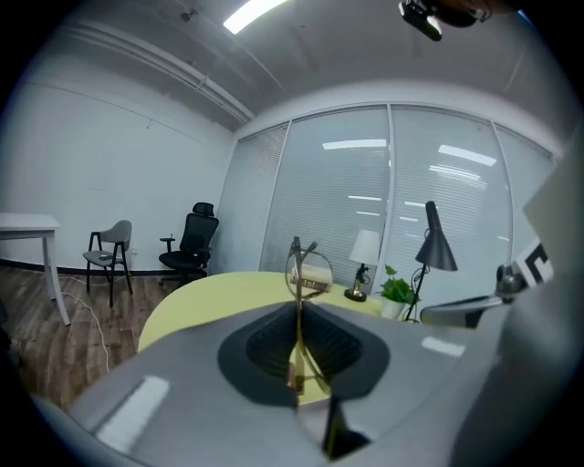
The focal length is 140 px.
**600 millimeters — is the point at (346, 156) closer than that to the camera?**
No

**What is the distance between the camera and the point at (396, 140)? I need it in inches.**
I'd say 33.8 inches.

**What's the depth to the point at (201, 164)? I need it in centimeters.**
The depth is 180.0 centimeters.

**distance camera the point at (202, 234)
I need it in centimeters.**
It's about 172.1 centimeters away.

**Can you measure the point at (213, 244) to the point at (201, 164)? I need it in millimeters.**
1313 millimeters or so.

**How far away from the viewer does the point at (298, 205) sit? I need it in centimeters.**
It's 126.9 centimeters away.

